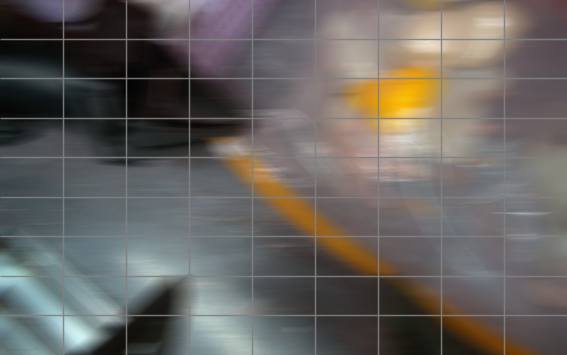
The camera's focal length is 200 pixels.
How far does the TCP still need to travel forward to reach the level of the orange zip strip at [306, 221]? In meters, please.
0.114 m
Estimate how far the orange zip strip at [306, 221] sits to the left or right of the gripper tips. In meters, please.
right 0.027 m
